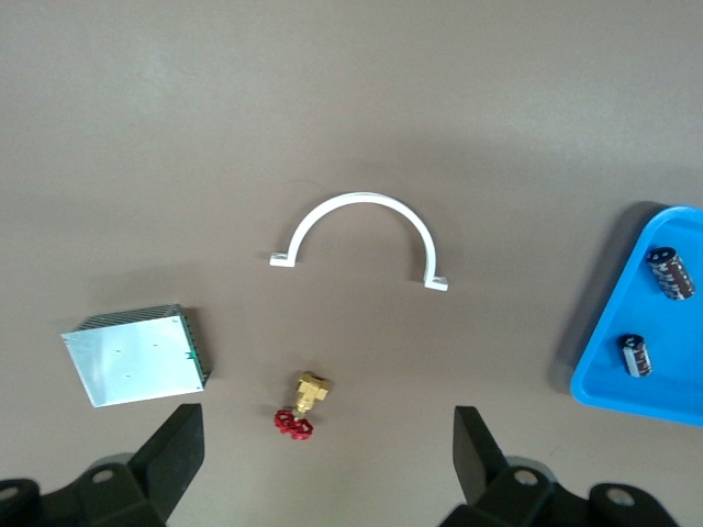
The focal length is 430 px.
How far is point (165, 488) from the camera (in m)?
0.123
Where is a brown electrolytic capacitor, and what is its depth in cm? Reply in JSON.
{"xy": [667, 268], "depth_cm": 47.9}
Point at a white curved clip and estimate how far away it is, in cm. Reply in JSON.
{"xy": [279, 258], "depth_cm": 45.9}
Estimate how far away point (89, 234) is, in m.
0.458
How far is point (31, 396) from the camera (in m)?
0.520
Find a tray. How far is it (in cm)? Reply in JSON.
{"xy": [670, 324], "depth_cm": 53.9}
